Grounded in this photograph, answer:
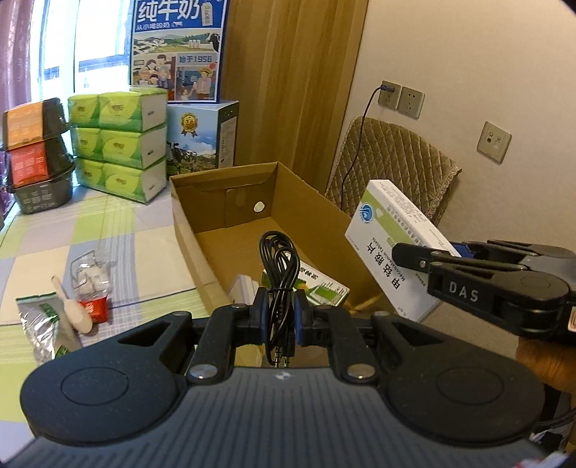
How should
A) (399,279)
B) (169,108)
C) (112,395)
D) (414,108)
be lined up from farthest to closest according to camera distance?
(414,108)
(169,108)
(399,279)
(112,395)

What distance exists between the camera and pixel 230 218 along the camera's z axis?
0.522 m

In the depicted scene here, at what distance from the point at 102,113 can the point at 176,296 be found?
42.2cm

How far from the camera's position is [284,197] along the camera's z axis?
20.40 inches

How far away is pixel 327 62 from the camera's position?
0.773 m

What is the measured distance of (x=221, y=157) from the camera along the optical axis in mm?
622

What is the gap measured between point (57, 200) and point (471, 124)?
42.40 inches

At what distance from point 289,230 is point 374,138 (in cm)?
48.8

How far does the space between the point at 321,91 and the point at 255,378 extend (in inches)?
36.94

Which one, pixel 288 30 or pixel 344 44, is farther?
pixel 344 44

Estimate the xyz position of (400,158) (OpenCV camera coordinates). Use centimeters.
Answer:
(35.1, -21.1, 73.2)

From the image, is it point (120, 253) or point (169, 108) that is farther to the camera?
point (169, 108)

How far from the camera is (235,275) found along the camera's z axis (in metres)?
0.435

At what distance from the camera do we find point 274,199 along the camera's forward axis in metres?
0.553

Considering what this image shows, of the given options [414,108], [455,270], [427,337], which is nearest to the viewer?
[427,337]

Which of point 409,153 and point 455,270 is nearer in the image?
point 455,270

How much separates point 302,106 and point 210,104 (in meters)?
0.379

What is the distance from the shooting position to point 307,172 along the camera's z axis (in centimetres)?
102.2

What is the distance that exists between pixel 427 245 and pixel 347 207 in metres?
0.763

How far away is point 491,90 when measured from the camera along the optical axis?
0.472 metres

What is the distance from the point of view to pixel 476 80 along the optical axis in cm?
49.9

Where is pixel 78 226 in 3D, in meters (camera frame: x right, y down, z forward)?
(-0.438, -0.005, 0.452)

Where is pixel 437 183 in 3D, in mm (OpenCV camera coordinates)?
(415, -123, 634)
